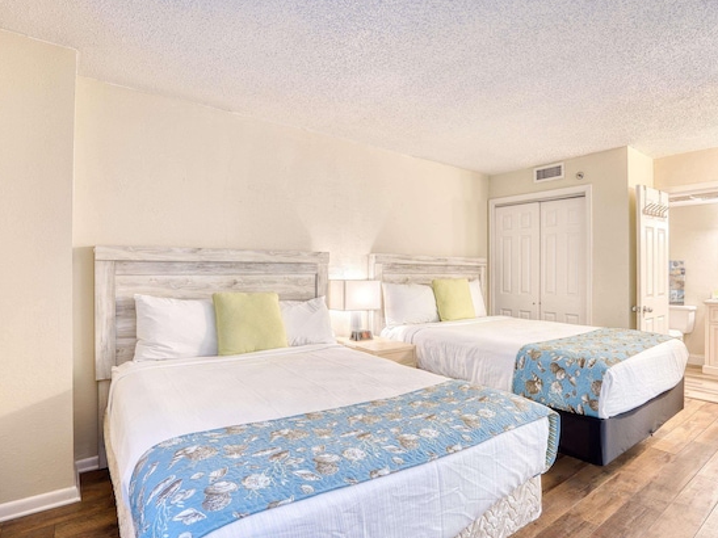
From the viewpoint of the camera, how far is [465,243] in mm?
4846

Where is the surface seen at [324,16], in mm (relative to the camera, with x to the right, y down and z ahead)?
(-158, -1188, 1935)

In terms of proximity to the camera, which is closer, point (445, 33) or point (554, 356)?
point (445, 33)

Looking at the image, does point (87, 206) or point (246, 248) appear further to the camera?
point (246, 248)

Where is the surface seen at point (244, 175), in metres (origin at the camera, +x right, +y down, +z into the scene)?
(-0.88, -0.72, 3.19)

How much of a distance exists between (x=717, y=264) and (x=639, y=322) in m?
2.27

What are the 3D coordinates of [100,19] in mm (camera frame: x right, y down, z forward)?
(-1237, -1199, 2004)

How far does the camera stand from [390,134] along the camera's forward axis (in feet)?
11.8

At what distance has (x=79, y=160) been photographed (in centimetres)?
257

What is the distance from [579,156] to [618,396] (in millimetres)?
2821

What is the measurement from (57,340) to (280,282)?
144 centimetres

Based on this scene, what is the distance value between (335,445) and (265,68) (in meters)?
2.14

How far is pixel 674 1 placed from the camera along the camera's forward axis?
177 cm

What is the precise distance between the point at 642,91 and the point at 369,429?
2.81 metres

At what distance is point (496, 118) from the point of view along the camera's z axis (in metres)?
3.19

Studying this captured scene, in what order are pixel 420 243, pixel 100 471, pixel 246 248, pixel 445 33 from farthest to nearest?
pixel 420 243
pixel 246 248
pixel 100 471
pixel 445 33

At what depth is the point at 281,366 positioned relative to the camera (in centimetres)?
237

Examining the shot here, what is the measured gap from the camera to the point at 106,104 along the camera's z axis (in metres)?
2.66

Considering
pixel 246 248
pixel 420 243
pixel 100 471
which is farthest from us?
pixel 420 243

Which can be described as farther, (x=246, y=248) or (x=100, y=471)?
(x=246, y=248)

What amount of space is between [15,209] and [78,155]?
0.60 metres

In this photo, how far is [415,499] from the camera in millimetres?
1233

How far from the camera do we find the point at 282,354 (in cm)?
265
